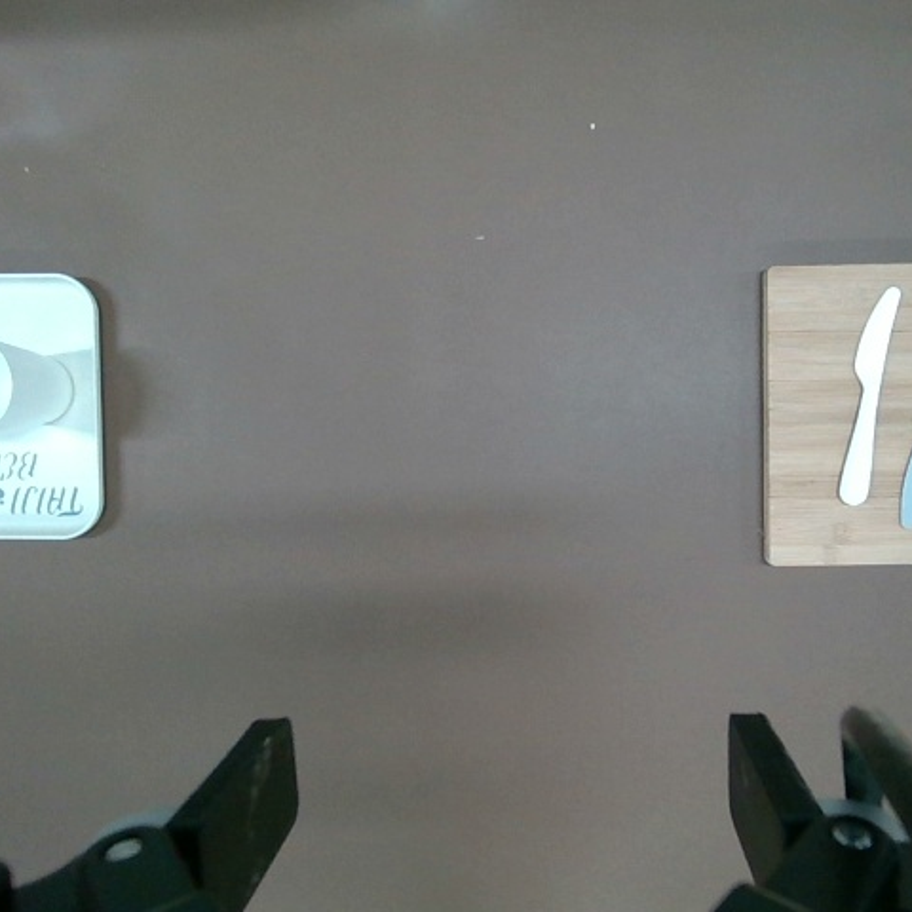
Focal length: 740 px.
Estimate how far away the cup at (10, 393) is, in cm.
56.8
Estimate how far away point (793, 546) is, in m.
0.595
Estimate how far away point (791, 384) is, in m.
0.586
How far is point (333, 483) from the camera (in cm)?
61.3
